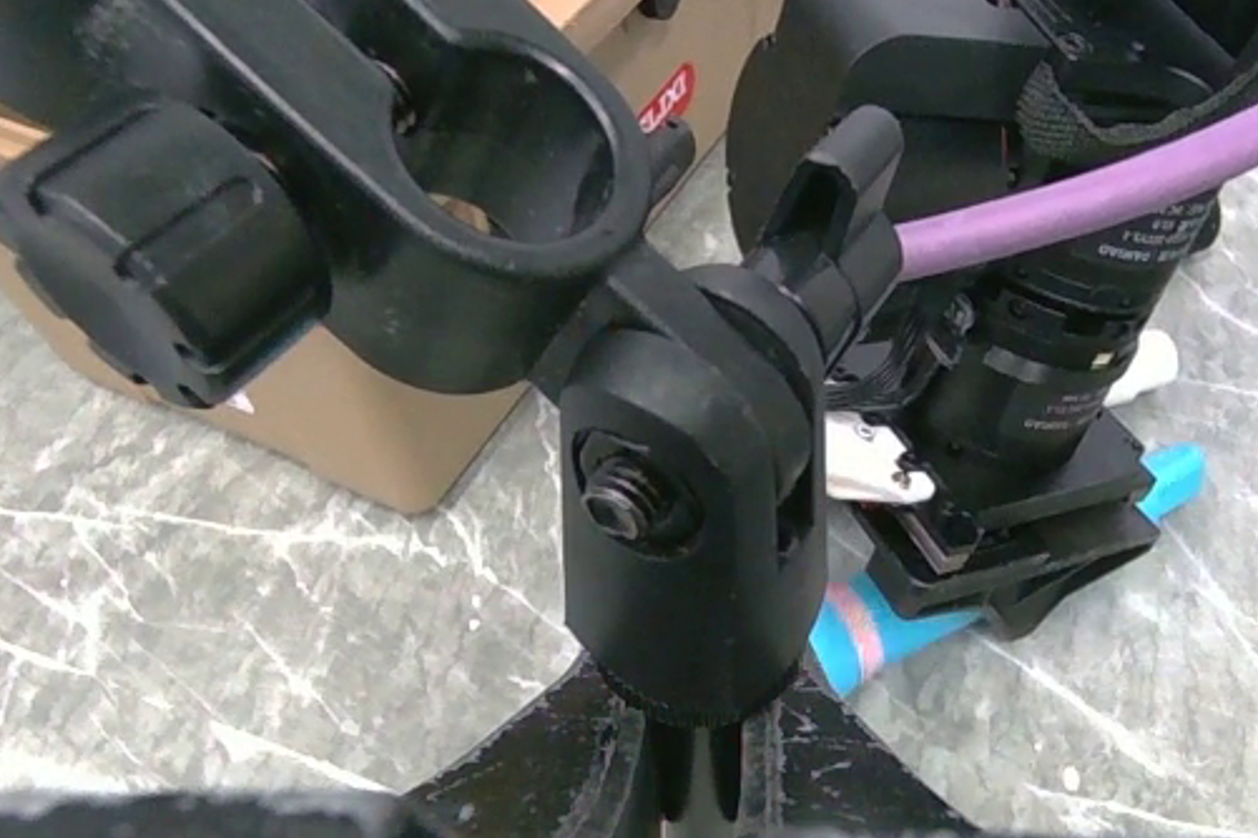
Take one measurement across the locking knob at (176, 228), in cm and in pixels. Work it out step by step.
True size: about 1.5 cm
Opposite edges: (73, 322), (256, 158)
Size in pixels = sqrt((256 - 73)^2 + (322 - 158)^2) = 246 px
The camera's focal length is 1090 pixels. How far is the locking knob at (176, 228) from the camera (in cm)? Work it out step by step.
Depth = focal length * true size / size in pixels = 1090 * 1.5 / 246 = 6.6 cm
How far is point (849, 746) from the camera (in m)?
0.093
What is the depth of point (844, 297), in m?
0.094
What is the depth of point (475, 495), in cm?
45.2
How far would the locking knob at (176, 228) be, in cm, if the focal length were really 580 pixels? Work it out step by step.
Depth = focal length * true size / size in pixels = 580 * 1.5 / 246 = 3.5 cm
